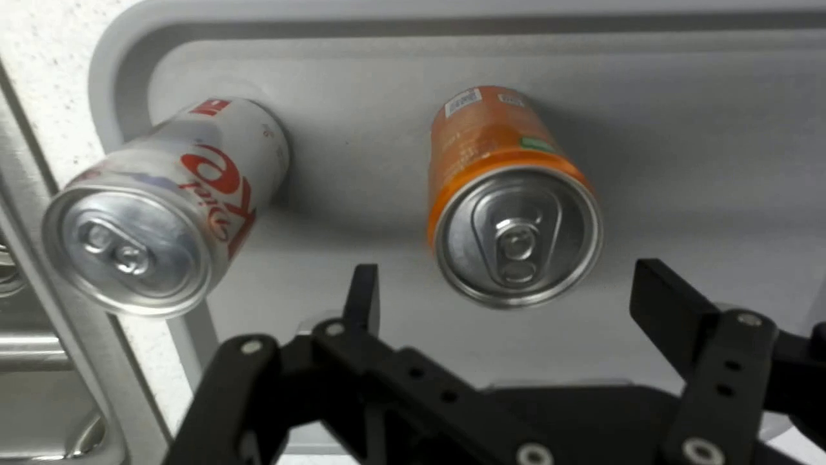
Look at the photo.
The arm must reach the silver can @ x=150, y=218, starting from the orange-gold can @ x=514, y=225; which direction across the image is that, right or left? left
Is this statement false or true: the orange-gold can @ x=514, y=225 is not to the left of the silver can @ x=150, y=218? true
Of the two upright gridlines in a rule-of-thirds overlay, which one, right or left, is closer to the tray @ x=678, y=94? right
